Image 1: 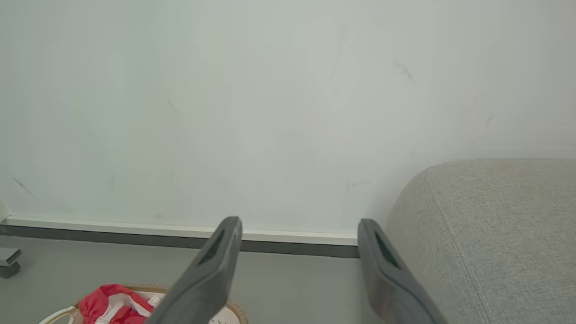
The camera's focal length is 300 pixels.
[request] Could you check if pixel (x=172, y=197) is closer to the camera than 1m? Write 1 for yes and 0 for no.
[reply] 1
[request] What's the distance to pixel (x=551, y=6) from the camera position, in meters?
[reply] The camera sees pixel (x=551, y=6) at a depth of 0.428m.
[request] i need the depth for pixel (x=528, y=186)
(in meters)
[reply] The picture puts pixel (x=528, y=186) at a depth of 0.314m.
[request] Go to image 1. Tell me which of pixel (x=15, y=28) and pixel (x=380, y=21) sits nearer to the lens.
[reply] Between pixel (x=15, y=28) and pixel (x=380, y=21), the one closer to the camera is pixel (x=380, y=21).
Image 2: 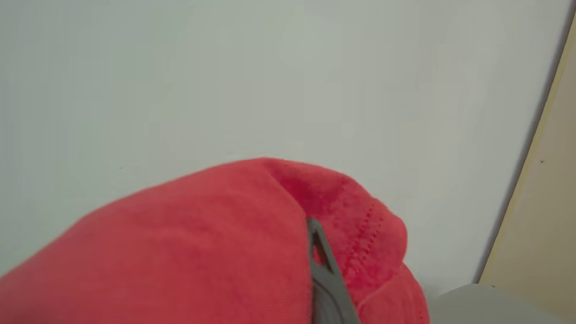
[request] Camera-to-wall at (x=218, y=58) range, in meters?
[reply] Seen from the camera, the wall at (x=218, y=58) lies at a depth of 0.366m.
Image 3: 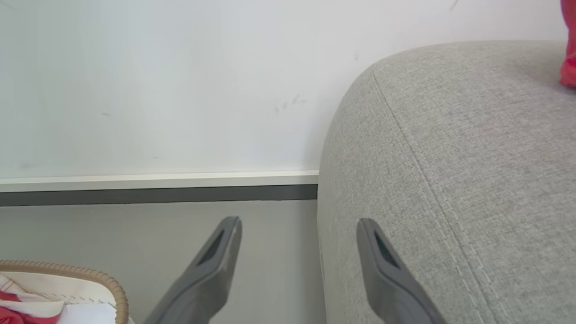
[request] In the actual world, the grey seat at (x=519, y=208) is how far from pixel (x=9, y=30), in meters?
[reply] A straight line from the grey seat at (x=519, y=208) to pixel (x=9, y=30) would be 0.594m long.
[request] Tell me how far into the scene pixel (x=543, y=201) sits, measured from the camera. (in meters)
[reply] The picture puts pixel (x=543, y=201) at a depth of 0.120m.
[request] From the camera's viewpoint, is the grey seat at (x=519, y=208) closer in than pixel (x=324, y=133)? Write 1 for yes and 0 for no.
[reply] 1
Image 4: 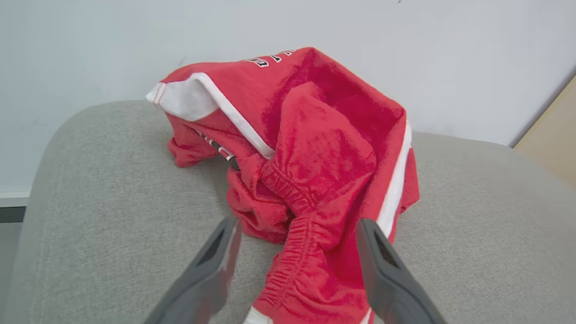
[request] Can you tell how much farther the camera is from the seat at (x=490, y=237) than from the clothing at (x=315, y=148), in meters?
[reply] How much farther the seat at (x=490, y=237) is than the clothing at (x=315, y=148) from the camera: 0.107m.
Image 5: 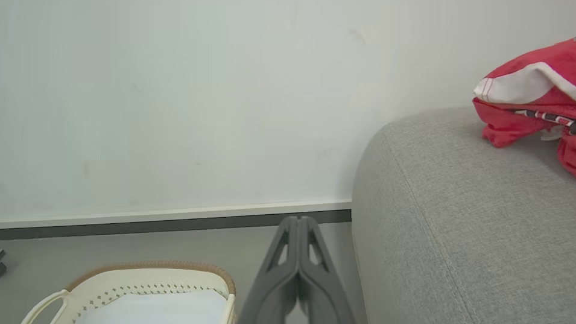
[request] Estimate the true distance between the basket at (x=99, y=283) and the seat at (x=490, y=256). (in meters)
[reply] The actual distance between the basket at (x=99, y=283) and the seat at (x=490, y=256) is close to 0.588m.
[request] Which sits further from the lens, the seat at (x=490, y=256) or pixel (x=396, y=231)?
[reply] Of pixel (x=396, y=231) and the seat at (x=490, y=256), the one sitting further away is pixel (x=396, y=231).
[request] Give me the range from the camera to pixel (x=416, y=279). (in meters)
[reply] Pixel (x=416, y=279) is at a depth of 0.244m.
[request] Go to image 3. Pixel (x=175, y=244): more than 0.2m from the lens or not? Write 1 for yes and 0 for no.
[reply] 1
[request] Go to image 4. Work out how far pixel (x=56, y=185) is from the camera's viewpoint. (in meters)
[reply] The camera sees pixel (x=56, y=185) at a depth of 0.256m.
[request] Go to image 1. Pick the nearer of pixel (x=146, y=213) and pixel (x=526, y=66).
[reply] Between pixel (x=146, y=213) and pixel (x=526, y=66), the one closer to the camera is pixel (x=526, y=66).
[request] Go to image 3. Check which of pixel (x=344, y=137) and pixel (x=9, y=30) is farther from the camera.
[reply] Between pixel (x=344, y=137) and pixel (x=9, y=30), the greater distance from the camera belongs to pixel (x=9, y=30).
